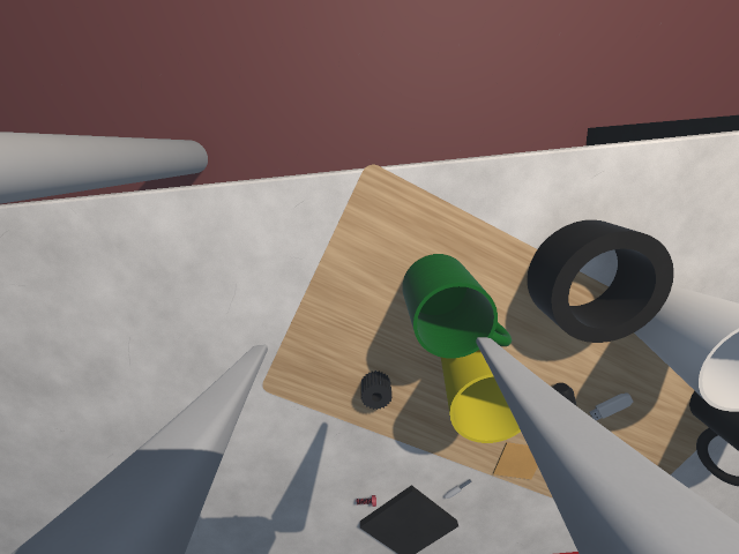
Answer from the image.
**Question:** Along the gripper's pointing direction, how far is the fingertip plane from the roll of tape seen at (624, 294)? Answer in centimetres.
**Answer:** 17.0 cm

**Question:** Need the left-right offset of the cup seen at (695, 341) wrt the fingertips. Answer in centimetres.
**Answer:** right by 27.0 cm

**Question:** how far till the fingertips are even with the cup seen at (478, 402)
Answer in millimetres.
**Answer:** 141 mm

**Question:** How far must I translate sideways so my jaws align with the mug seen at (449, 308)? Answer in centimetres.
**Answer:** right by 8.4 cm

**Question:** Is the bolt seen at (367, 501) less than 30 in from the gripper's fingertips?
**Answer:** yes

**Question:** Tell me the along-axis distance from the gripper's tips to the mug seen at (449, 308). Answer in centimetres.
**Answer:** 18.4 cm

